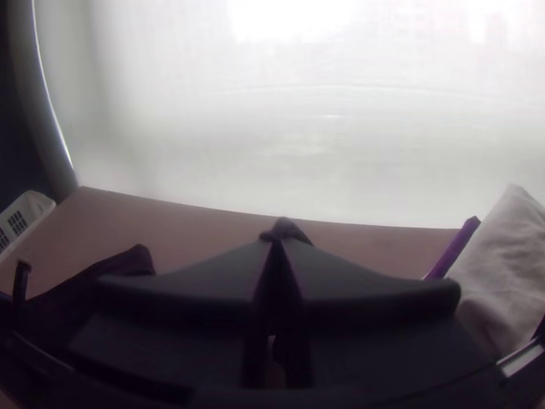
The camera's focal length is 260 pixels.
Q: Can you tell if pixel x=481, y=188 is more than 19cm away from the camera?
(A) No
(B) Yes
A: B
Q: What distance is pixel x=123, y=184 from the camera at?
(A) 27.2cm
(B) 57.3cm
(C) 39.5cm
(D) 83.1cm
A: D
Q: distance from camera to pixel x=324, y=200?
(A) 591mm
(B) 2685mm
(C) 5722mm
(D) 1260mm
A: A
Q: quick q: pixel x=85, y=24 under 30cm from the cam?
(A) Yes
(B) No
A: B
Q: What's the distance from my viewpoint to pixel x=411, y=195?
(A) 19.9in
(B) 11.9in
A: A
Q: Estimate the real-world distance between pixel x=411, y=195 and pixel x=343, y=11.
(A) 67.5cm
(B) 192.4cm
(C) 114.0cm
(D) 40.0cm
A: D
